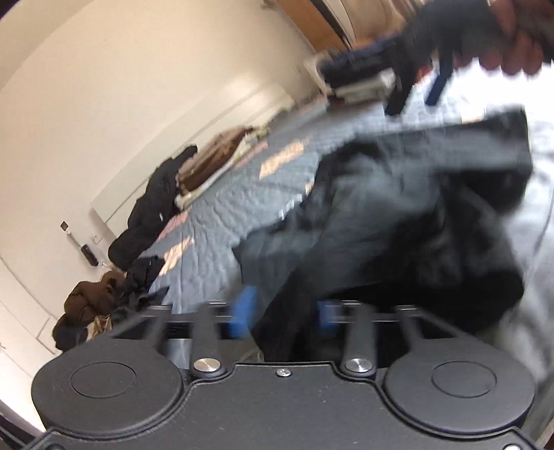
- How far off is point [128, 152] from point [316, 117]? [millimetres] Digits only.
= 1356
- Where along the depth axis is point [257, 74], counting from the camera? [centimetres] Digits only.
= 177
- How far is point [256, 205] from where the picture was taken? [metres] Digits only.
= 0.62
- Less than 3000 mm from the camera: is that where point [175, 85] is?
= Yes
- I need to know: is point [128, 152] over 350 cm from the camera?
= No
